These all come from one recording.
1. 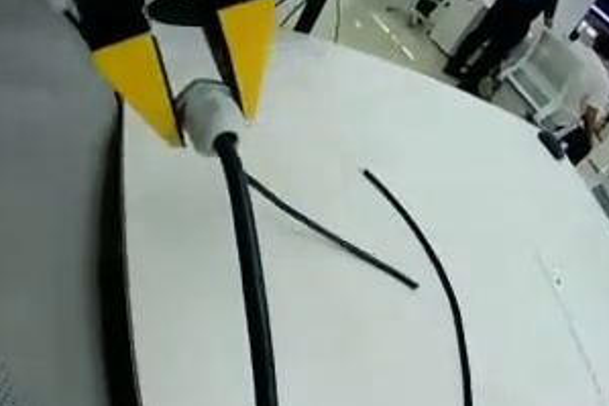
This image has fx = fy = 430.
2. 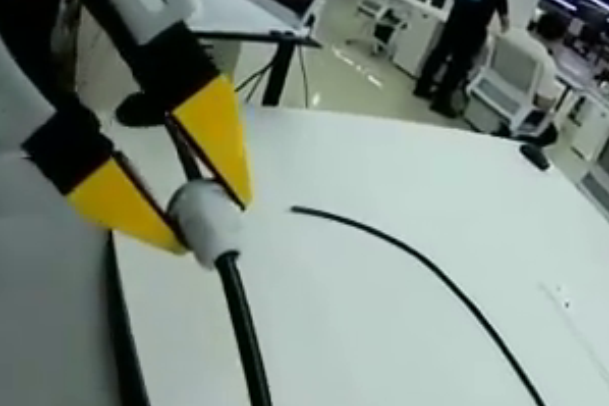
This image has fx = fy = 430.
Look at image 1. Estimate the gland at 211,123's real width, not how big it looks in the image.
2.0 centimetres.
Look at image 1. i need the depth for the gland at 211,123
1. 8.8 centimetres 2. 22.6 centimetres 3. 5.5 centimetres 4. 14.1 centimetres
4
